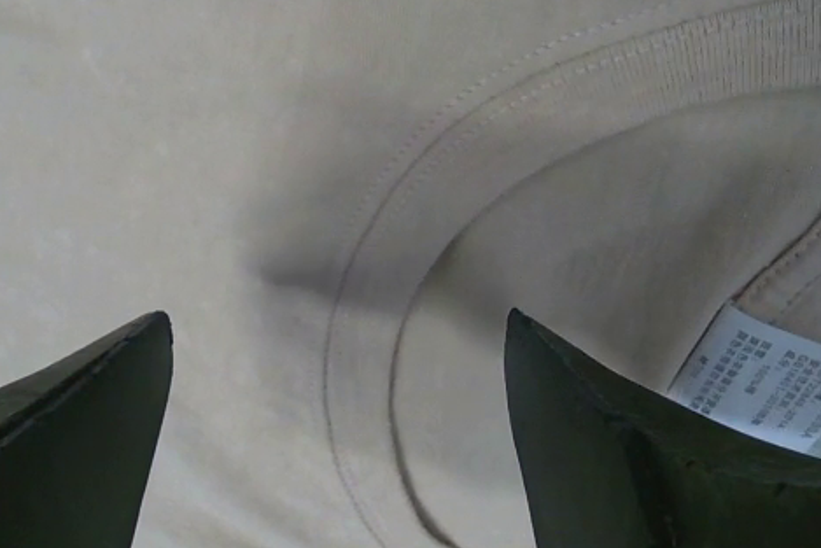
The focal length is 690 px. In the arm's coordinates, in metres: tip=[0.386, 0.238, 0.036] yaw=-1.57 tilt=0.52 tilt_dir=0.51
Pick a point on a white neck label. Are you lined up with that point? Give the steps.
White neck label: pixel (755, 377)
Going straight down, the gripper lands at: (361, 287)
Offset right in the picture ≈ 0.090 m
Offset up in the picture ≈ -0.011 m
Picture right, in the arm's axes = (cos(yaw), sin(yaw)) = (cos(-1.57), sin(-1.57)) = (0.001, -1.000)
Picture up, in the arm's axes = (-sin(yaw), cos(yaw)) = (1.000, 0.001)
Move = offset right × picture right + offset up × picture up = 0.090 × (0.001, -1.000) + (-0.011) × (1.000, 0.001) = (-0.011, -0.090) m
Goal = tip + move = (0.386, 0.238) + (-0.011, -0.090) = (0.375, 0.148) m
Distance to move = √((-0.011)² + (-0.090)²) = 0.091 m
Lined up (within 0.02 m)? 0.091 ≥ 0.02, so no
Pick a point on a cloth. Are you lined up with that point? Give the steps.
Cloth: pixel (328, 97)
Going straight down, the gripper lands at: (361, 287)
Offset right in the picture ≈ -0.007 m
Offset up in the picture ≈ 0.046 m
Picture right, in the arm's axes = (cos(yaw), sin(yaw)) = (cos(-1.57), sin(-1.57)) = (0.001, -1.000)
Picture up, in the arm's axes = (-sin(yaw), cos(yaw)) = (1.000, 0.001)
Move = offset right × picture right + offset up × picture up = -0.007 × (0.001, -1.000) + 0.046 × (1.000, 0.001) = (0.046, 0.007) m
Goal = tip + move = (0.386, 0.238) + (0.046, 0.007) = (0.432, 0.245) m
Distance to move = √(0.046² + 0.007²) = 0.047 m
Lined up (within 0.02 m)? 0.047 ≥ 0.02, so no
